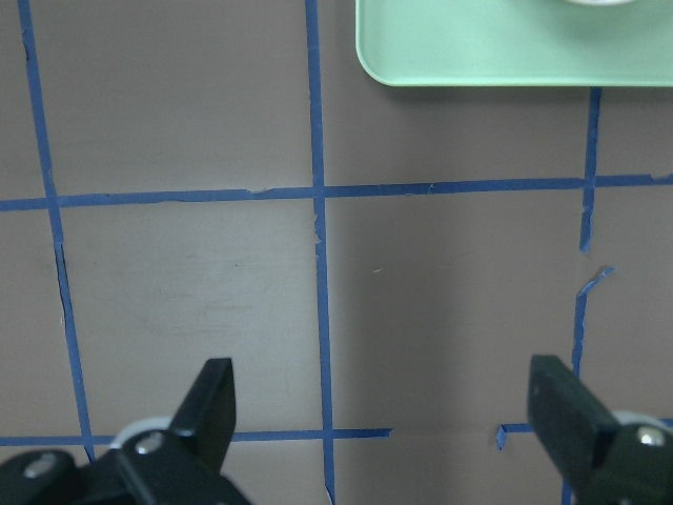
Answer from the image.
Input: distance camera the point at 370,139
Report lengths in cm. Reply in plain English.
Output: Somewhere near 42.7 cm.
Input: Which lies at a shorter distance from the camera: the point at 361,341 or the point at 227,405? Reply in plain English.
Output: Closer: the point at 227,405
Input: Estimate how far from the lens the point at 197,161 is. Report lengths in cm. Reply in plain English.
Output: Close to 43.2 cm.
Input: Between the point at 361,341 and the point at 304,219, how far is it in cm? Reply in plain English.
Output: Somewhere around 12.7 cm.
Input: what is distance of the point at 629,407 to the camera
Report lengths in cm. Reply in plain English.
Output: Roughly 47.7 cm from the viewpoint.
